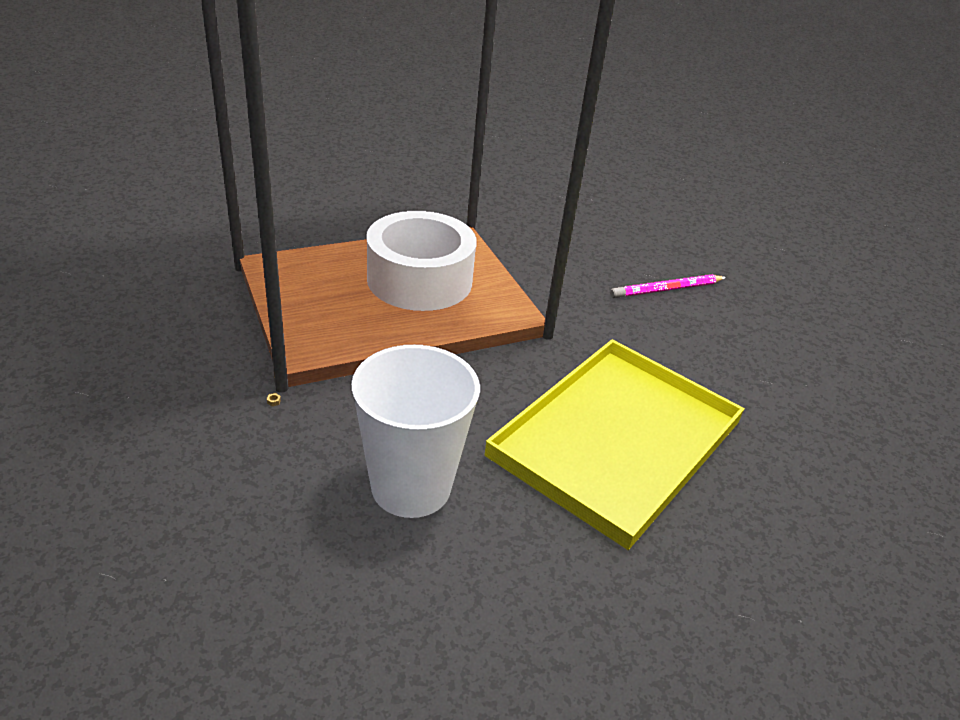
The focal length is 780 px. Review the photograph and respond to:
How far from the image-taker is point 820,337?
2.562 ft

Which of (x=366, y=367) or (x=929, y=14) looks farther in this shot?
(x=929, y=14)

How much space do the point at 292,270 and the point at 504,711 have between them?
18.49 inches

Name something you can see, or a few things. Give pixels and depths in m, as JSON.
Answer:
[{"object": "tray", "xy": [615, 440], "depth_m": 0.635}]

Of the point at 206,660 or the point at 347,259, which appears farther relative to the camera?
the point at 347,259

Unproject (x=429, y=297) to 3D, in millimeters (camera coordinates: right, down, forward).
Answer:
(-47, -58, 723)

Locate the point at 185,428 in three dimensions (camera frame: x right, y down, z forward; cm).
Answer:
(-22.9, 5.3, 60.7)

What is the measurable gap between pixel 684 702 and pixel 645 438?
22.2cm

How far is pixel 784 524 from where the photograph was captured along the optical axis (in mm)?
585

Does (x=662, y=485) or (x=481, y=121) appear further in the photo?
(x=481, y=121)

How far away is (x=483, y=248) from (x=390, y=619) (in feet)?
1.451

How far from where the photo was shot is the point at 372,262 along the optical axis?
0.726m

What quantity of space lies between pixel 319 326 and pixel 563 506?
0.276m

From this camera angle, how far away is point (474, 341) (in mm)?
708

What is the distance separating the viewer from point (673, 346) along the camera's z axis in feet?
2.451

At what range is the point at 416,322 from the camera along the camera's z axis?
0.716 metres

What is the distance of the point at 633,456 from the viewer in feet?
2.041

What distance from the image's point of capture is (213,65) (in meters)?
0.653
